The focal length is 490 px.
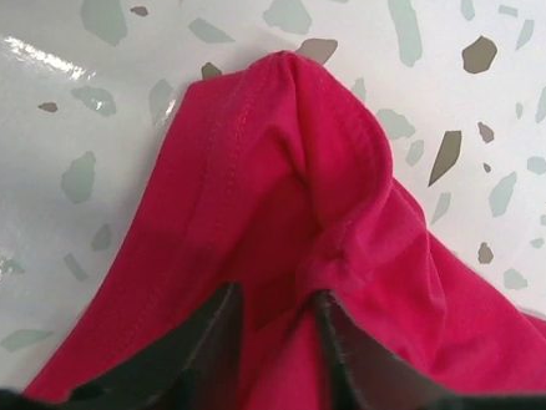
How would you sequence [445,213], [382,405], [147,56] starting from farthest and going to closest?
[445,213], [147,56], [382,405]

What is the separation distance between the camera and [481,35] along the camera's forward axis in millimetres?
201

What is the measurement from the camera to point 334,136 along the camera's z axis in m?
0.168

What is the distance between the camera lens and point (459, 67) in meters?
0.200

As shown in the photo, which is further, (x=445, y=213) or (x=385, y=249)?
(x=445, y=213)

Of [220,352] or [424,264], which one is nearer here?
[220,352]

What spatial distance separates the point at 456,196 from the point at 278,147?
0.296ft

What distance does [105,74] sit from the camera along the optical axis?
159mm

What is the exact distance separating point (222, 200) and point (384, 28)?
9.3 cm

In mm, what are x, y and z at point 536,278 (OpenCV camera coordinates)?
(131, 37, 233)

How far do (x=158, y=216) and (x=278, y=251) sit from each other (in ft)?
0.140

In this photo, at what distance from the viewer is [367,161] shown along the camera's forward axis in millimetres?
168

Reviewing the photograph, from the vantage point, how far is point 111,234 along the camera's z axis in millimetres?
167

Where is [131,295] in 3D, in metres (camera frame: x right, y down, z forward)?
(-0.047, 0.030, 0.164)

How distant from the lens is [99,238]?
16.6cm

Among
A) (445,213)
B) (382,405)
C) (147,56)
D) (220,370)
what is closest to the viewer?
(382,405)

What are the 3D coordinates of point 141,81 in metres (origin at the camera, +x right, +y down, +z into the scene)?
(-0.043, -0.040, 0.163)

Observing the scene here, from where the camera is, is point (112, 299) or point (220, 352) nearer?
point (220, 352)

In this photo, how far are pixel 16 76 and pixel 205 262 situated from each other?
8.1cm

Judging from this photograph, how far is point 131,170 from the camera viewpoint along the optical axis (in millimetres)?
166

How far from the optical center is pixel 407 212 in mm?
172

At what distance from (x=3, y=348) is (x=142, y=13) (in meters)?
0.118

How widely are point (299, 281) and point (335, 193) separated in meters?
0.033
